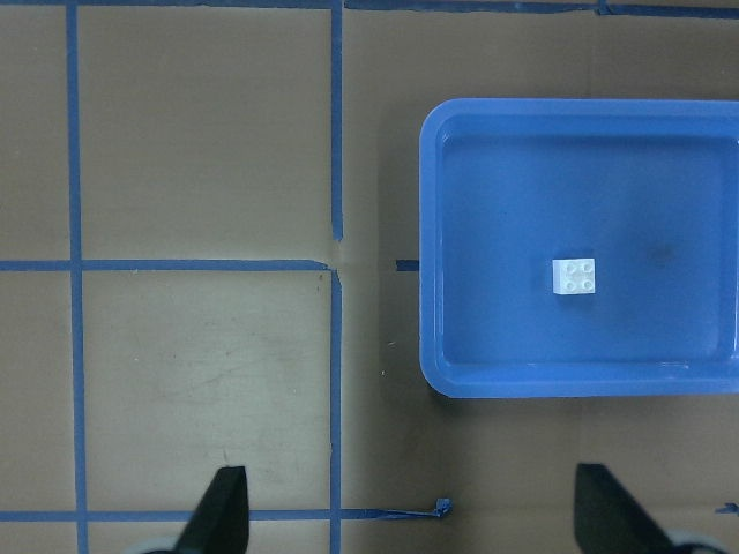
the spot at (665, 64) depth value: 48.3 centimeters
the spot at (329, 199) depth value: 49.0 centimeters
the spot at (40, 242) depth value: 48.7 centimeters
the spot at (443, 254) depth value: 50.0 centimeters
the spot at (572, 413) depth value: 51.7 centimeters
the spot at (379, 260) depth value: 49.8 centimeters
